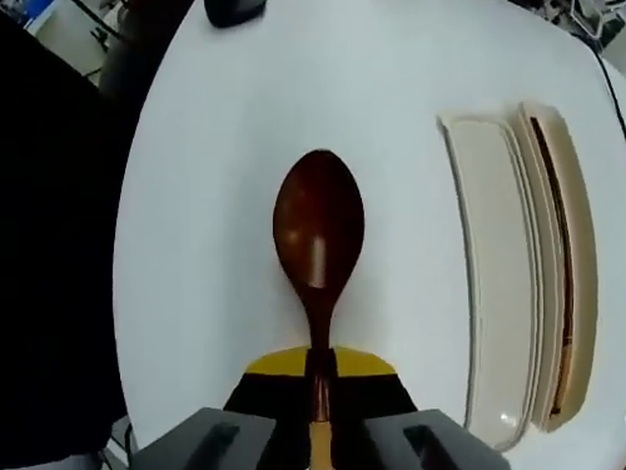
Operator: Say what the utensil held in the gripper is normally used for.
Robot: It is normally used for scooping, stirring or eating food.
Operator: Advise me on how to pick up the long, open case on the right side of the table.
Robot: Support it from underneath and keep it level so that nothing inside slides out and the hinge isn't strained.
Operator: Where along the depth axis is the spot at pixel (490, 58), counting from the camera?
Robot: 15.7 centimeters
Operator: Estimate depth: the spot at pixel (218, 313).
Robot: 13.9 centimeters
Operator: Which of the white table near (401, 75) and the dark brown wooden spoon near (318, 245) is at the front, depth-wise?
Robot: the dark brown wooden spoon
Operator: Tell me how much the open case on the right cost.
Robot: The photo can't show what the case cost, so I can't tell.
